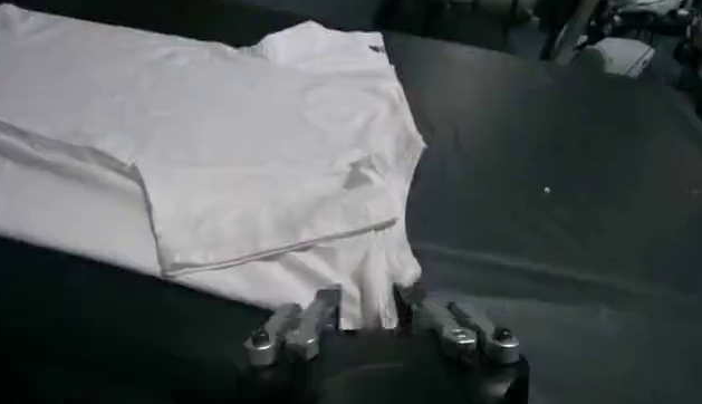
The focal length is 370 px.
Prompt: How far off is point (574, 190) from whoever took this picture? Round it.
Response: 37 cm.

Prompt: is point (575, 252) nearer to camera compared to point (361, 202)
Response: No.

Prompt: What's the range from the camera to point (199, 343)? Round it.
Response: 22 cm.

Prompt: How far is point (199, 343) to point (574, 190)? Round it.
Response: 37 cm.

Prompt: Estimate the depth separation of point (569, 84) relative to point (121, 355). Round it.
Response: 33 cm.

